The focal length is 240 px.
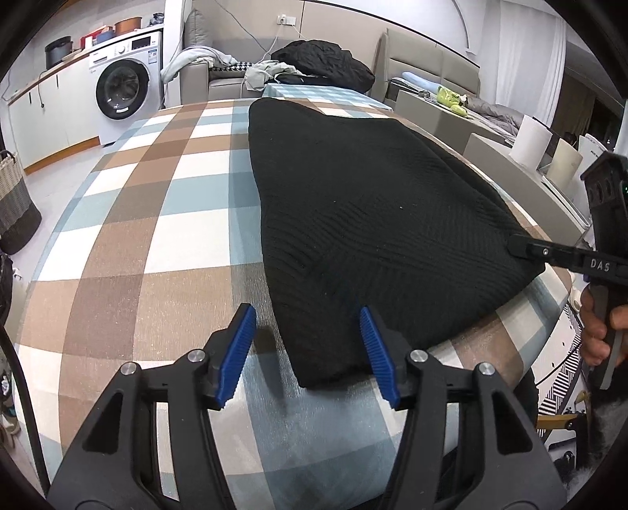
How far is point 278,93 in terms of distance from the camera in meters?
1.196

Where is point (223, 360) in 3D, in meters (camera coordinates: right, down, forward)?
(-0.030, 0.040, 0.077)

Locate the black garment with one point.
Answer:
(373, 220)

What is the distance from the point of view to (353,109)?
603 millimetres

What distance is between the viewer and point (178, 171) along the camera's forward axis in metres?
0.269

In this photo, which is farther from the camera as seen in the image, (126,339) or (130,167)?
(130,167)

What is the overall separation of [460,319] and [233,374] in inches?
6.34

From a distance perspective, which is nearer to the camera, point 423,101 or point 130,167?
point 130,167

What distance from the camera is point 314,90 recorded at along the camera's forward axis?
1319 mm

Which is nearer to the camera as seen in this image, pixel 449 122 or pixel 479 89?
pixel 449 122

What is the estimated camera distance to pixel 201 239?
194 mm

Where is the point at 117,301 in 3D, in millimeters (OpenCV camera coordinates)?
(-142, 40, 139)

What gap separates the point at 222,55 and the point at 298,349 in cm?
229.4

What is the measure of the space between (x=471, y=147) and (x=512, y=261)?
1.600 ft

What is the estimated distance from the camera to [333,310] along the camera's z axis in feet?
0.476

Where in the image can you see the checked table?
[118, 243]

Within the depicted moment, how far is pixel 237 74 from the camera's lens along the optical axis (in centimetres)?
158.3

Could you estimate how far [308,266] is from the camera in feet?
0.533

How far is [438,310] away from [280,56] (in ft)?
7.306
